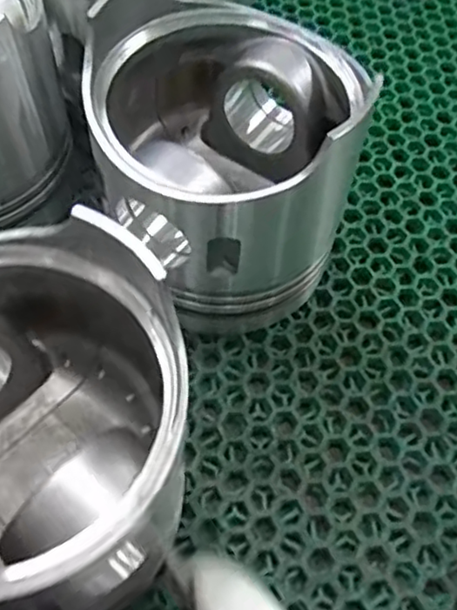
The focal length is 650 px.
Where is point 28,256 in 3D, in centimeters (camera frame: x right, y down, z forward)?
(-6.1, -1.5, 20.0)

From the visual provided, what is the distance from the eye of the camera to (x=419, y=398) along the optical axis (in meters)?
0.28

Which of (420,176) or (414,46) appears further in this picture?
(414,46)

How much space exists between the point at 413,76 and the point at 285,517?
0.27m

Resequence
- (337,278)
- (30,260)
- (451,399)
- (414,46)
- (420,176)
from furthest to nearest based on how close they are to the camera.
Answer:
1. (414,46)
2. (420,176)
3. (337,278)
4. (451,399)
5. (30,260)

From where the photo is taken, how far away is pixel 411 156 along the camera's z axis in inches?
13.88

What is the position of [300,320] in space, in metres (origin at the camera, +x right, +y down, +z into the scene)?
(0.033, 0.007, 0.295)

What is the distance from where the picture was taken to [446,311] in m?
0.30

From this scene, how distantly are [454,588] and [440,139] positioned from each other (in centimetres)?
23.2

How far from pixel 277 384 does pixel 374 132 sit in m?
0.16

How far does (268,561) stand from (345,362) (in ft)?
0.29

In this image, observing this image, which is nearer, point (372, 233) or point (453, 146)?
point (372, 233)

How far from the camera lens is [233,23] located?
0.26 meters

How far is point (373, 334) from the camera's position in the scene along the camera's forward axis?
29.4 cm

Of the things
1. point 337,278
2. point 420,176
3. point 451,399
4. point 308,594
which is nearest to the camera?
point 308,594

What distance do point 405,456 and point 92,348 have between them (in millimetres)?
133

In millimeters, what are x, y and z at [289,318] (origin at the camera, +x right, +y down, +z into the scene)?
(28, 6, 295)

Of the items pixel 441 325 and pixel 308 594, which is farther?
pixel 441 325

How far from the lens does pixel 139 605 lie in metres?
0.23

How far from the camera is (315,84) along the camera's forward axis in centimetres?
26.4

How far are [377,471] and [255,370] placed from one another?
2.56 inches

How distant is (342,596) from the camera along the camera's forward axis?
238mm

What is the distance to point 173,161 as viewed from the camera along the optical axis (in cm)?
23.5
